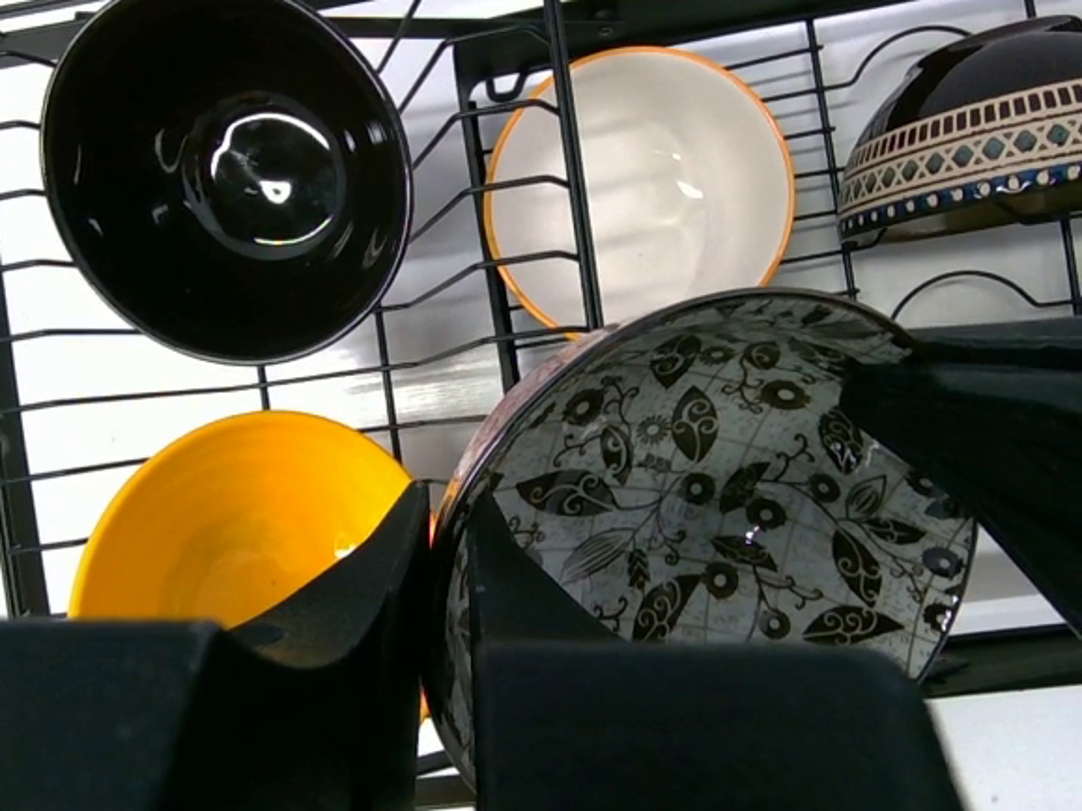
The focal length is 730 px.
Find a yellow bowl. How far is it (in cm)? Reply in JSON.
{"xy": [253, 501], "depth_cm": 24.1}
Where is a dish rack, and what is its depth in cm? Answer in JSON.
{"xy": [79, 397], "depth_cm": 37.0}
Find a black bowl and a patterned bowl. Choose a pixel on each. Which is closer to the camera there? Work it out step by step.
Black bowl: pixel (228, 184), depth ≈ 25.8 cm
Patterned bowl: pixel (972, 146), depth ≈ 22.9 cm
Compare the depths: 22.9 < 25.8
Answer: patterned bowl
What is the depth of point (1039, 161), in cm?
21.9
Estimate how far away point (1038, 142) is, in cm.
21.9
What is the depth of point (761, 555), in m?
0.170
